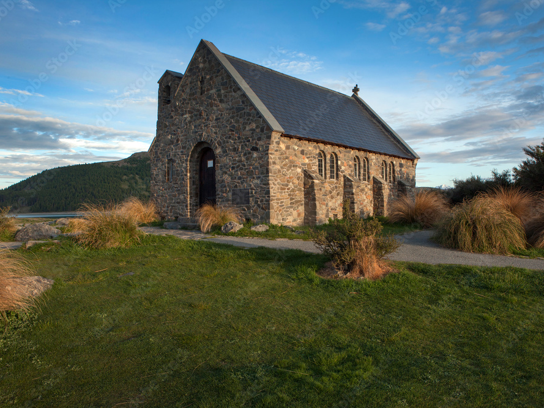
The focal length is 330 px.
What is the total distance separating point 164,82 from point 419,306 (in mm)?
18003

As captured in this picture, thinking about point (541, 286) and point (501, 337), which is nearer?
point (501, 337)

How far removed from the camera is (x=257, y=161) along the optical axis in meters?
13.9

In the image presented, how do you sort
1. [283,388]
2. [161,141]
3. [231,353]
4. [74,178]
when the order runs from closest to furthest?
1. [283,388]
2. [231,353]
3. [161,141]
4. [74,178]

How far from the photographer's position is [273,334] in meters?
4.24

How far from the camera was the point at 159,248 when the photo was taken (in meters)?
9.02

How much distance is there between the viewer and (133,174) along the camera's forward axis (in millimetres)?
47707

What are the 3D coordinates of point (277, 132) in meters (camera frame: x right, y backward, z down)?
(0.23, -13.41, -2.88)

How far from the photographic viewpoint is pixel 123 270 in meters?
7.13

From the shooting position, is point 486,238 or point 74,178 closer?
point 486,238

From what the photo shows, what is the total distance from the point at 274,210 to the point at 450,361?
1042 cm

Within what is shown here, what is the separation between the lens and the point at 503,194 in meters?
11.1

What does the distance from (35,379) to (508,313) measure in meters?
5.85

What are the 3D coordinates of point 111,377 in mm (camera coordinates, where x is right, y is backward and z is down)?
(-1603, -3391, 1727)

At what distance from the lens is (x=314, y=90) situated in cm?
2046

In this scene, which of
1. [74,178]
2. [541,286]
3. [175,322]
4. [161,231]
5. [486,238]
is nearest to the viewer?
[175,322]

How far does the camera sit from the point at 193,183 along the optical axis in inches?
662

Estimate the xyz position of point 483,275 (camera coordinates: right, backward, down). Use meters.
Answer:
(3.89, -6.00, 1.31)

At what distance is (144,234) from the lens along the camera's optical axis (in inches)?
388

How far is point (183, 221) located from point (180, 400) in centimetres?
1322

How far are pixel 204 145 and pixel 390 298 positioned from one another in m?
13.1

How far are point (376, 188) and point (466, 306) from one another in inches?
563

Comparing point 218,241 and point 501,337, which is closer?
point 501,337
